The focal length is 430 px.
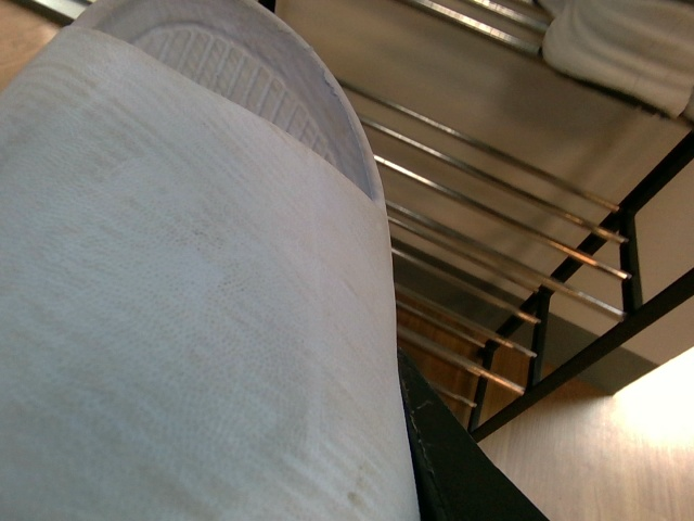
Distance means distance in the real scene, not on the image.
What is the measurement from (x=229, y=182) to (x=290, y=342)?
0.082ft

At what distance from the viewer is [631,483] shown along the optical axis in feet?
1.968

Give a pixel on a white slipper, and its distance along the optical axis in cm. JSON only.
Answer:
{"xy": [183, 271], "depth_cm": 5.8}

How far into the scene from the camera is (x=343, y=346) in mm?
66

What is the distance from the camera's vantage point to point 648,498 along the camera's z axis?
23.27 inches

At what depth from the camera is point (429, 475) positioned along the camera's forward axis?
0.202ft

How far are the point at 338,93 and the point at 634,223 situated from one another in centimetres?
44.8

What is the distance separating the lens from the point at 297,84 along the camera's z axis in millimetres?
89

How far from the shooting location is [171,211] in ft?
0.198

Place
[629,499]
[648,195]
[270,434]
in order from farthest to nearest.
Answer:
[629,499], [648,195], [270,434]

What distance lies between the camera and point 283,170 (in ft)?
0.226

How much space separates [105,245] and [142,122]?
0.020 m

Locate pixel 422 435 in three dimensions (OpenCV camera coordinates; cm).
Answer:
(1.2, 2.6, 6.7)

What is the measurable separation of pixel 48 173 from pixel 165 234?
19 mm

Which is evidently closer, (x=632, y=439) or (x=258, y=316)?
(x=258, y=316)

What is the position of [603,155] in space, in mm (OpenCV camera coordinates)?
(249, -107, 416)

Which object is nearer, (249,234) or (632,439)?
(249,234)

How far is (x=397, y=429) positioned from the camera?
6.9 centimetres
